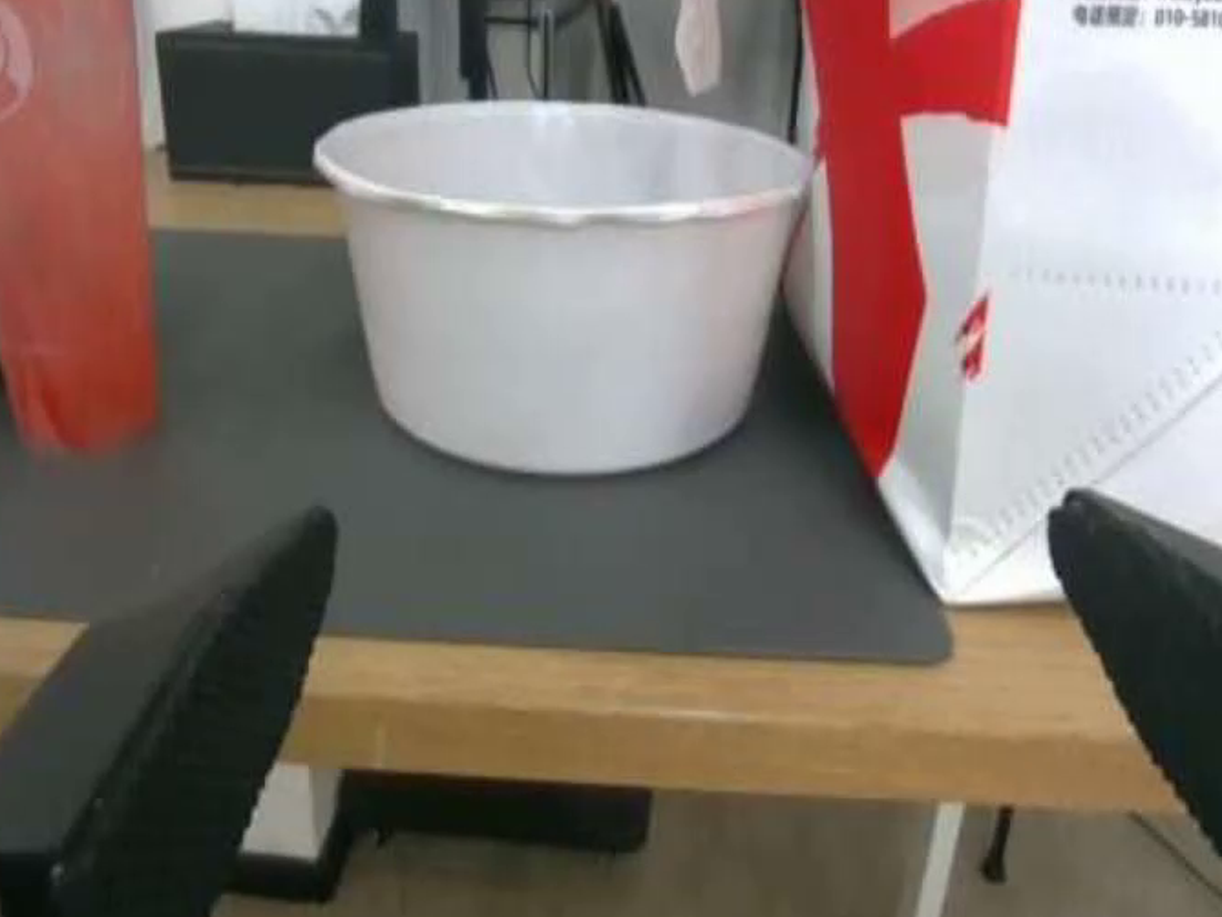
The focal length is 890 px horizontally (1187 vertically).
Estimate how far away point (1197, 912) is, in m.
1.366
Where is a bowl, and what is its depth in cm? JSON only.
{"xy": [570, 285], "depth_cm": 33.6}
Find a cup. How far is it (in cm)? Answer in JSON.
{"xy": [33, 123], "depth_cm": 33.0}
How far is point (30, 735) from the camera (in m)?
0.080
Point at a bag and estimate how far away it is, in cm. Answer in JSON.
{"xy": [1202, 178], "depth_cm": 27.4}
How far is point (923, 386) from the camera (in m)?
0.312
